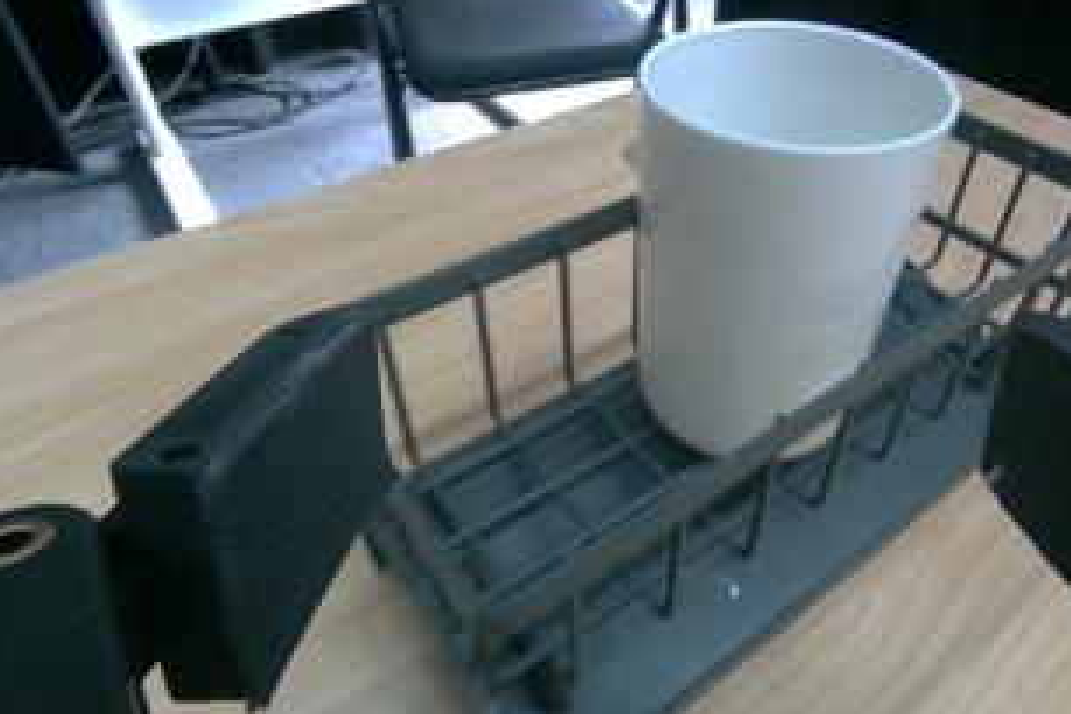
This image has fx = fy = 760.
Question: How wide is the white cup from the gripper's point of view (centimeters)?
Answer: 6.4 centimeters

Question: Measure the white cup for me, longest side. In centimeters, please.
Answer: 11.7 centimeters

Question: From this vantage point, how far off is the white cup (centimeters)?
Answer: 15.9 centimeters

